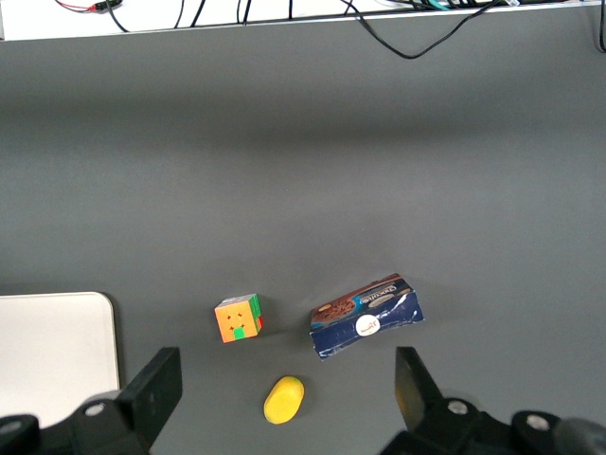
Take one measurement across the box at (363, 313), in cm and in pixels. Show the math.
Actual size ≈ 15.7 cm
Opposite edges: (310, 335), (416, 293)
Size in the image = √((416 − 310)² + (335 − 293)²) = 114 px
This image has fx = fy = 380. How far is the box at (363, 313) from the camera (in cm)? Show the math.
Depth = focal length × actual size ÷ size in the image = 380 × 15.7 ÷ 114 = 52.3 cm
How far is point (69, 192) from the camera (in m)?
0.633
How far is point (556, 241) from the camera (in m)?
0.619
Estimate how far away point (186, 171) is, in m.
0.623
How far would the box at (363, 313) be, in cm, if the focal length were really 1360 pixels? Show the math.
Depth = focal length × actual size ÷ size in the image = 1360 × 15.7 ÷ 114 = 187.3 cm
